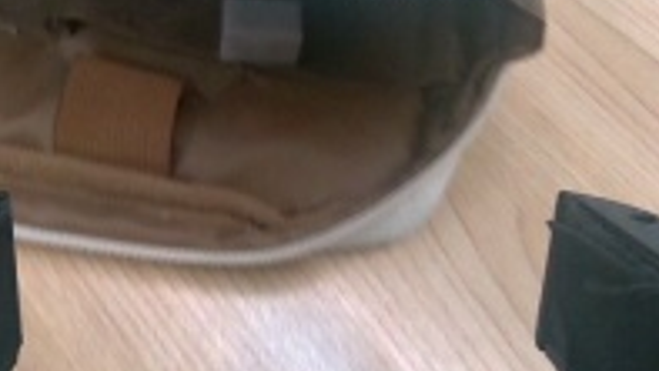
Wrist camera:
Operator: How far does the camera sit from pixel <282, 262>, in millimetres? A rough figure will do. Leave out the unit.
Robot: 156
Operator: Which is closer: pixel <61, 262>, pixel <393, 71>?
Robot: pixel <61, 262>
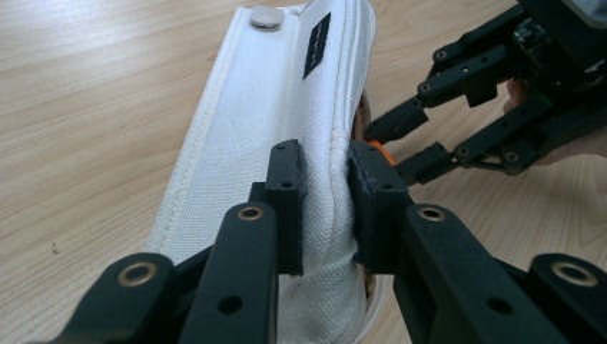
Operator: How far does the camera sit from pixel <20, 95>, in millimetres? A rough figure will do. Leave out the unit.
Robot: 184
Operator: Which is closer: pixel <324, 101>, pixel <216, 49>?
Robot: pixel <324, 101>
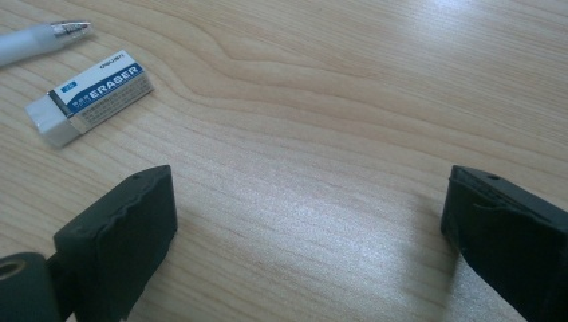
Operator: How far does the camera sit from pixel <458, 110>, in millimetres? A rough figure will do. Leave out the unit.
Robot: 121
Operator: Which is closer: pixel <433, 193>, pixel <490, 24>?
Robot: pixel <433, 193>
